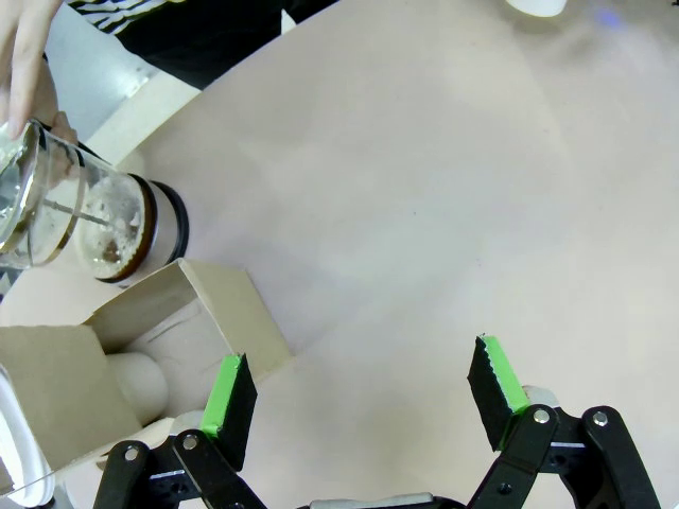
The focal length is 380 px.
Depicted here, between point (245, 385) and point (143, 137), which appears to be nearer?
point (245, 385)

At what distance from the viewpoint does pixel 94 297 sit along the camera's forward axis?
331 millimetres

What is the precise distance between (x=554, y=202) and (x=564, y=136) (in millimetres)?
62

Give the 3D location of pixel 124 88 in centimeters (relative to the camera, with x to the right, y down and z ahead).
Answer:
(-101.3, -81.0, 149.3)

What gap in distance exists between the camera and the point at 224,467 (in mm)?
83

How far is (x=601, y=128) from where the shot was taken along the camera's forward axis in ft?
0.888

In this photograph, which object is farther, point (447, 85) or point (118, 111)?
point (118, 111)

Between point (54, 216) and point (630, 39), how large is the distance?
52.8 centimetres

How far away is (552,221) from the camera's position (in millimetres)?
270

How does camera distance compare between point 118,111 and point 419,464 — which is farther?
point 118,111

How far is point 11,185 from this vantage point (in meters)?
0.157

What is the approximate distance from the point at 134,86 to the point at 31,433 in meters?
1.808

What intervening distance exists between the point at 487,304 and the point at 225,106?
0.943ft

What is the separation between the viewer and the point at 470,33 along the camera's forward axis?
11.91 inches

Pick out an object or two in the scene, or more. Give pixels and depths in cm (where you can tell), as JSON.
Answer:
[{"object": "glass pitcher", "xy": [101, 217]}, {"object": "brownish drink", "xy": [116, 245], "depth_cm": 23.7}]

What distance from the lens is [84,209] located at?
20.2 cm

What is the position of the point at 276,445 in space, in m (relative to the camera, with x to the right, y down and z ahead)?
(-0.051, 0.149, 0.282)

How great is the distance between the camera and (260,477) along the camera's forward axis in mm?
280
